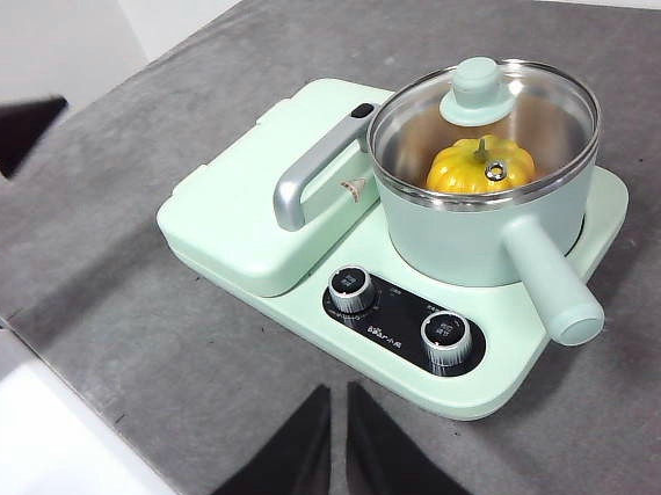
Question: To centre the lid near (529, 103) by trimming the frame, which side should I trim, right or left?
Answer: left

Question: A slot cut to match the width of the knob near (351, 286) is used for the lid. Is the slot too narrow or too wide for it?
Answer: too narrow

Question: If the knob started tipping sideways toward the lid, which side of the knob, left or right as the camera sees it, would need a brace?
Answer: right

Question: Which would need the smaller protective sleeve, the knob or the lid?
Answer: the knob

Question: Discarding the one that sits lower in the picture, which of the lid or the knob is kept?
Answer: the lid

